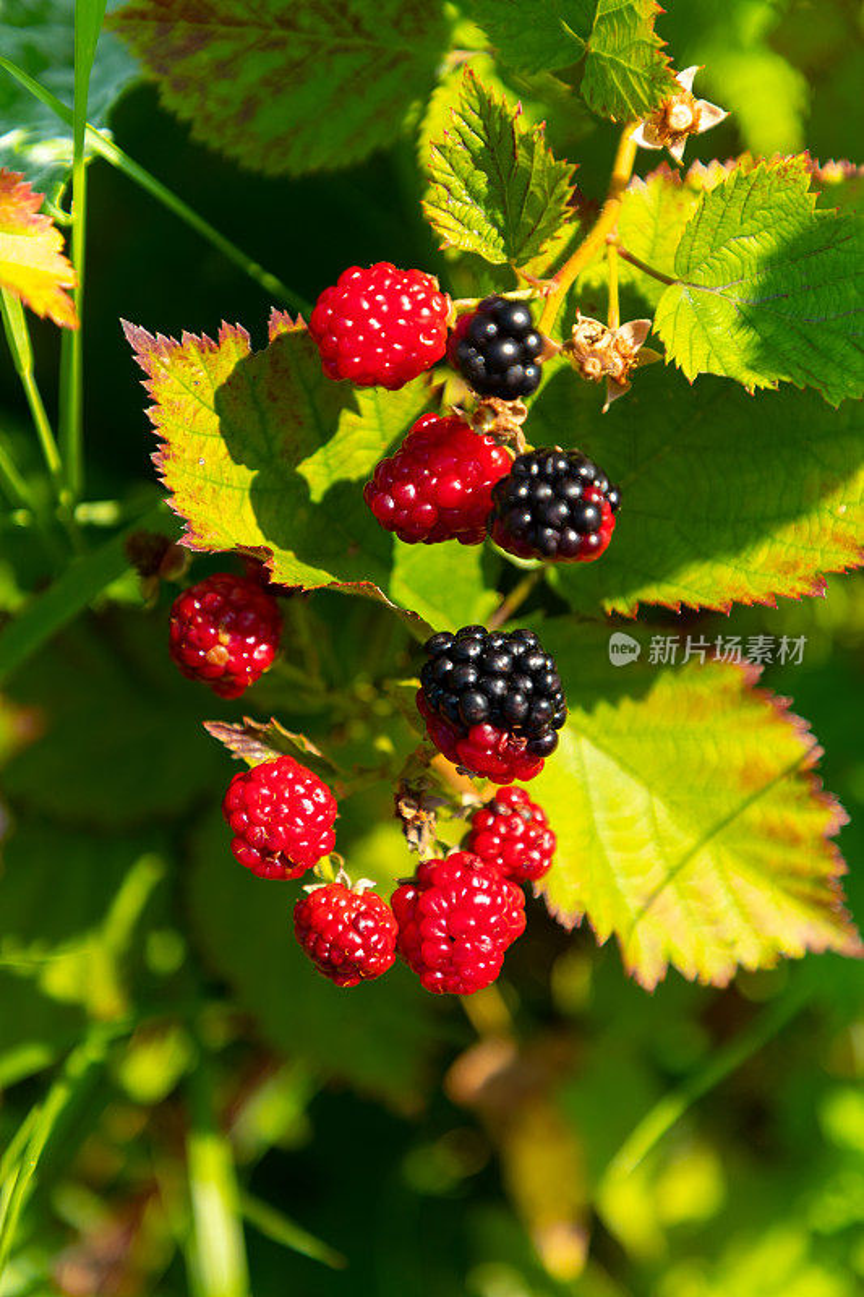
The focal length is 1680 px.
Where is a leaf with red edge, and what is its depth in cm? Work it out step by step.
Position in the image: (294, 469)
Opposite edges: (125, 326), (482, 615)
Apparent span = √((482 − 125)² + (615 − 326)²) = 459 px
Physical span ≈ 5.8 cm
Depth = focal length × physical span ÷ apparent span = 1680 × 5.8 ÷ 459 = 21.2 cm
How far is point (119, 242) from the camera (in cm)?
30.2
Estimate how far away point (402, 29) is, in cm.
23.6
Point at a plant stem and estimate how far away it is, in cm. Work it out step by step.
Position in the image: (597, 229)
Opposite edges: (543, 331), (634, 124)
Apparent span = √((634 − 543)² + (331 − 124)²) = 226 px
Physical span ≈ 2.8 cm
Depth = focal length × physical span ÷ apparent span = 1680 × 2.8 ÷ 226 = 20.8 cm
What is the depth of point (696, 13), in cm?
25.7
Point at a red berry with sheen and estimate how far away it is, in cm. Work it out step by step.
Position in the image: (438, 483)
Opposite edges: (381, 526), (495, 441)
Apparent span = √((495 − 381)² + (526 − 441)²) = 142 px
Physical span ≈ 1.6 cm
Depth = focal length × physical span ÷ apparent span = 1680 × 1.6 ÷ 142 = 18.9 cm
